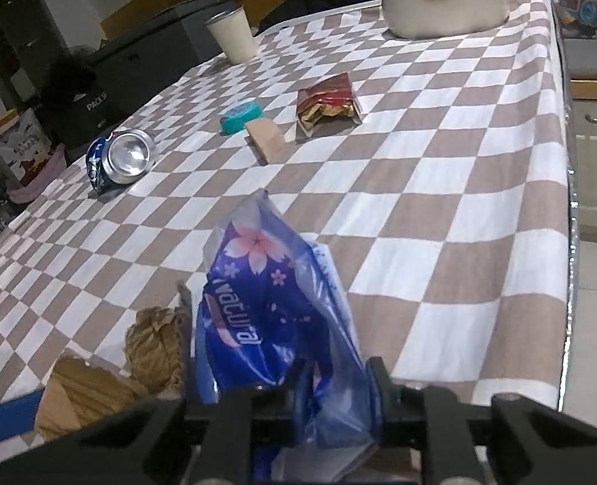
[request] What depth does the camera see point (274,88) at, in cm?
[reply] 52.9 centimetres.
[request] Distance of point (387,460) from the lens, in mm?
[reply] 124 millimetres.
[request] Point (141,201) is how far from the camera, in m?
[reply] 0.410 metres.
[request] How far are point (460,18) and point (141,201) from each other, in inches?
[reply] 17.4 inches.
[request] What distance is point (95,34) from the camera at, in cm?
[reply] 209.2 centimetres.
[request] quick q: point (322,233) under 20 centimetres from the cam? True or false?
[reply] False.
